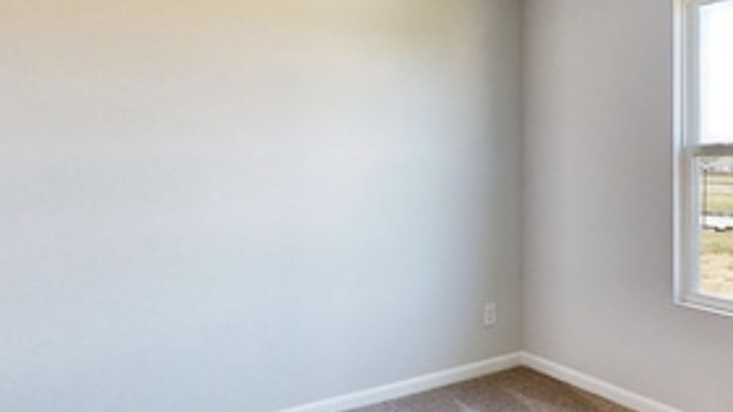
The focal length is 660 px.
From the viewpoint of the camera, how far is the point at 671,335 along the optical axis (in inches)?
114

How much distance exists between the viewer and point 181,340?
119 inches

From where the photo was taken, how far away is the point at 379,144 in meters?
3.40

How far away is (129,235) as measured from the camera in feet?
9.54

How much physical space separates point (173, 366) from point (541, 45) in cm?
243

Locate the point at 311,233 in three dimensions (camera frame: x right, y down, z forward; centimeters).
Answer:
(-22, 12, 326)

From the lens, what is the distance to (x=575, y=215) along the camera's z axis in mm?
3446

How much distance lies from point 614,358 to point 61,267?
2.47 metres

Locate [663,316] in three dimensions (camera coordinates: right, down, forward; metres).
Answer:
(1.41, 0.52, 2.94)

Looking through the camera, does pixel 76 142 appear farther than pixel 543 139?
No

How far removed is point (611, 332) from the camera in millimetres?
3248

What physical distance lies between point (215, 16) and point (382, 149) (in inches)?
39.0

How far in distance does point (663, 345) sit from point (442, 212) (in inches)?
51.9

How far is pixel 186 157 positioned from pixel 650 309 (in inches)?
86.6

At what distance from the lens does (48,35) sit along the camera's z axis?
2727mm

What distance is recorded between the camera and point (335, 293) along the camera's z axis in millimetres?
3334

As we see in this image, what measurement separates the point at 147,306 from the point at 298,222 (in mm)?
704

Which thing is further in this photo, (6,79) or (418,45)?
(418,45)

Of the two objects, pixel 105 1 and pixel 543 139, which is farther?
pixel 543 139

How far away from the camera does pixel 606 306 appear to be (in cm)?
327

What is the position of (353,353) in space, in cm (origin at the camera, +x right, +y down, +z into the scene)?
(-2, 71, 339)
